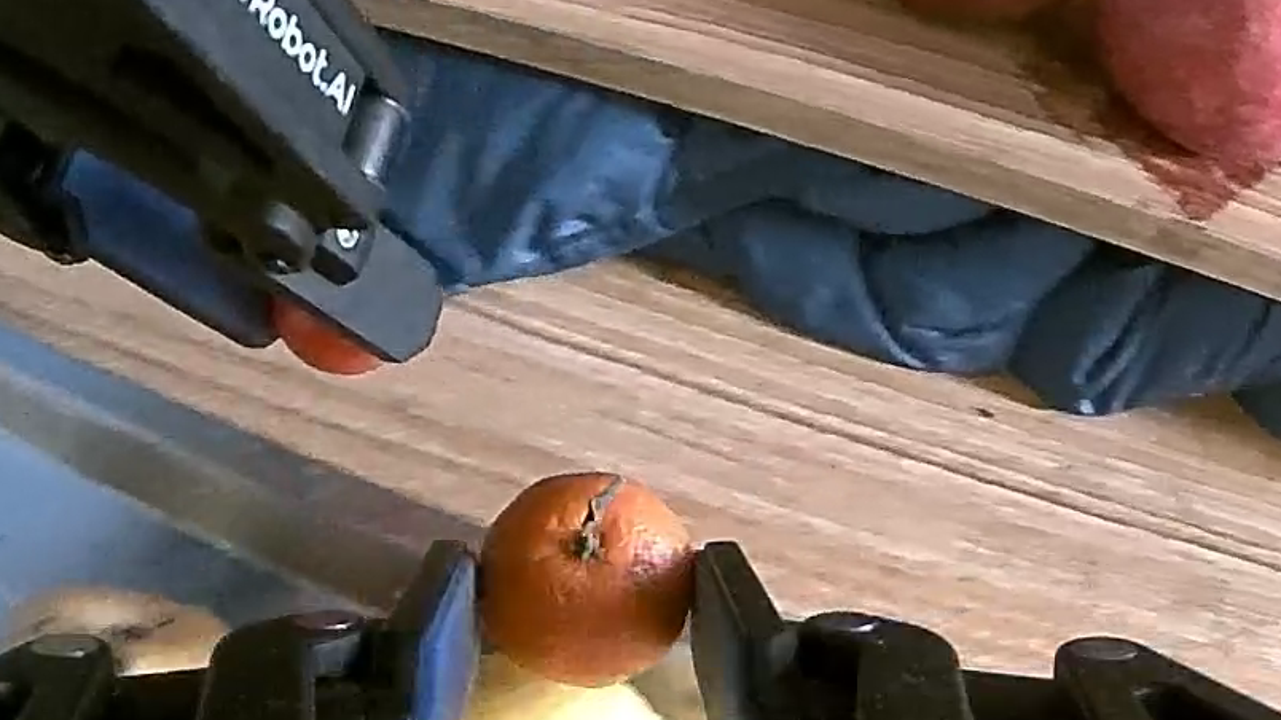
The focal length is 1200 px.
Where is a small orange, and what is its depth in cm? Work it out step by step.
Position in the image: (583, 558)
Opposite edges: (586, 473), (586, 685)
Apparent size = 685 − 473 = 212 px
Real size ≈ 2.7 cm
Distance from the camera = focal length × real size / apparent size = 1200 × 2.7 / 212 = 15.3 cm
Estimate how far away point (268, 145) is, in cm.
12.1
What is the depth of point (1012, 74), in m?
0.262
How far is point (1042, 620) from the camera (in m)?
0.242
